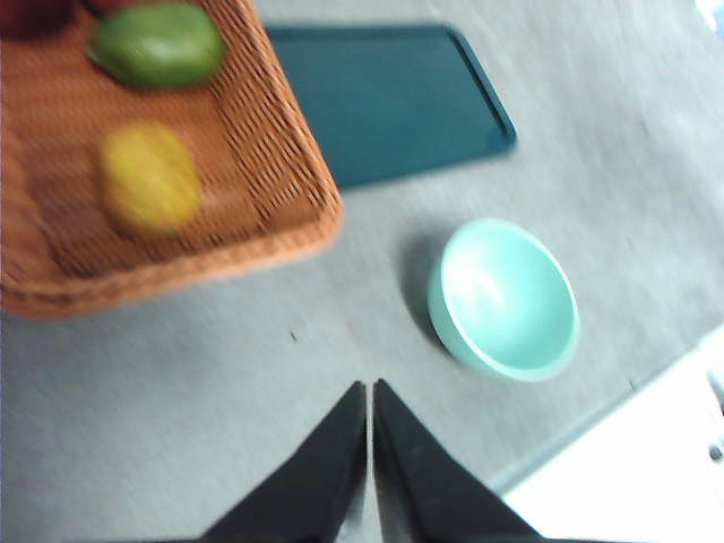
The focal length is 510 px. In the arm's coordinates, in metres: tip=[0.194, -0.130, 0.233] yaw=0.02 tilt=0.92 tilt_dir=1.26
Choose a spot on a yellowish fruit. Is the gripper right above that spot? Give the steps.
Yellowish fruit: pixel (148, 177)
Where the gripper would land: (229, 488)
Offset right in the picture ~ -0.073 m
Offset up in the picture ~ 0.151 m
Picture right, in the arm's axes = (cos(yaw), sin(yaw)) = (cos(0.02), sin(0.02)) = (1.000, 0.020)
Picture up, in the arm's axes = (-sin(yaw), cos(yaw)) = (-0.020, 1.000)
Move = offset right * picture right + offset up * picture up = -0.073 * (1.000, 0.020) + 0.151 * (-0.020, 1.000) = (-0.076, 0.150) m
New position = tip + move = (0.194, -0.130) + (-0.076, 0.150) = (0.118, 0.020) m
Length of the move = sqrt((-0.076)**2 + 0.150**2) = 0.168 m
Lined up (within 0.02 m)? 0.168 >= 0.02, so no
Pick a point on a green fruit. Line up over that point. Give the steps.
Green fruit: pixel (156, 46)
Where the gripper would land: (229, 488)
Offset right in the picture ~ -0.086 m
Offset up in the picture ~ 0.247 m
Picture right, in the arm's axes = (cos(yaw), sin(yaw)) = (cos(0.02), sin(0.02)) = (1.000, 0.020)
Picture up, in the arm's axes = (-sin(yaw), cos(yaw)) = (-0.020, 1.000)
Move = offset right * picture right + offset up * picture up = -0.086 * (1.000, 0.020) + 0.247 * (-0.020, 1.000) = (-0.091, 0.245) m
New position = tip + move = (0.194, -0.130) + (-0.091, 0.245) = (0.103, 0.115) m
Length of the move = sqrt((-0.091)**2 + 0.245**2) = 0.261 m
Lined up before the move (within 0.02 m)? 0.261 >= 0.02, so no
